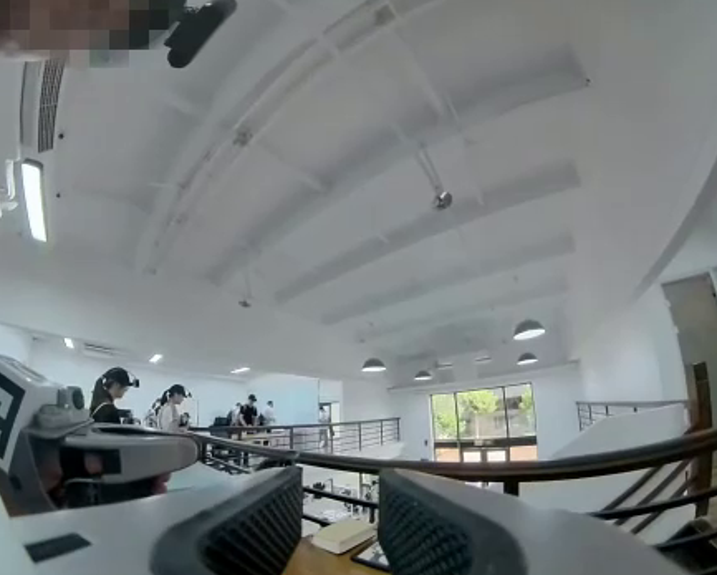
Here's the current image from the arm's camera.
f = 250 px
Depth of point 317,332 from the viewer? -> 5.6 m.
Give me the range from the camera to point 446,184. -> 3.0 m.
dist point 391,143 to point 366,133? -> 0.3 m.
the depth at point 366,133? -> 2.3 m.
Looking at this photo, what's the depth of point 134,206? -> 2.3 m.
